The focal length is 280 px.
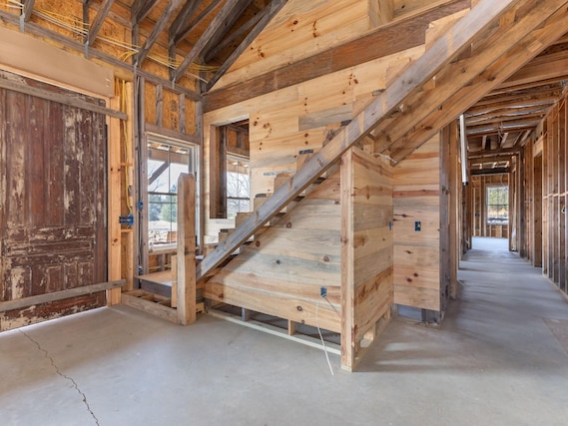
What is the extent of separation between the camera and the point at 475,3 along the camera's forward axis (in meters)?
1.62

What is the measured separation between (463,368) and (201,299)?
8.82 feet

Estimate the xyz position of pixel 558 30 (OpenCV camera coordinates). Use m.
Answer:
(2.05, -1.36, 2.09)

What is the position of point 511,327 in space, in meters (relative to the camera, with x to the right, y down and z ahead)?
(2.38, 1.20, 2.94)

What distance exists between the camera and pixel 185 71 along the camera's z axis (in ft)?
15.1

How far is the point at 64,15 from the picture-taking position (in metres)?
3.48

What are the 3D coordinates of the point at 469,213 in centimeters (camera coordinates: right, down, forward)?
(669, 0, 1012)

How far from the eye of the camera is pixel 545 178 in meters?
5.60

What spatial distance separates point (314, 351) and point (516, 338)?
1.95 m

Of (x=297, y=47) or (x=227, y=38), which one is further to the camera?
(x=227, y=38)

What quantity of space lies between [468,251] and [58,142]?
10.4m

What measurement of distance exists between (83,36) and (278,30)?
256cm

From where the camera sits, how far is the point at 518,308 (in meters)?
3.52

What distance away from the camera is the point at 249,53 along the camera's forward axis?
175 inches

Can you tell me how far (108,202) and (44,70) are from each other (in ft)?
5.37

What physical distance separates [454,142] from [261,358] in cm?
388

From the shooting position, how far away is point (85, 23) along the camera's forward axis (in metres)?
3.65

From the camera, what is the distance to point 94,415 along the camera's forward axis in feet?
5.66

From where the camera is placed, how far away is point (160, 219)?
4581 millimetres

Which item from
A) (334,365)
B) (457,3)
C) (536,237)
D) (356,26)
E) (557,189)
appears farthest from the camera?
(536,237)

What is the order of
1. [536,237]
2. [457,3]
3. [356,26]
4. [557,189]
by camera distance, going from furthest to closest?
1. [536,237]
2. [557,189]
3. [356,26]
4. [457,3]

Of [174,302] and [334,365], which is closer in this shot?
[334,365]

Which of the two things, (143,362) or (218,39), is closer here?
(143,362)
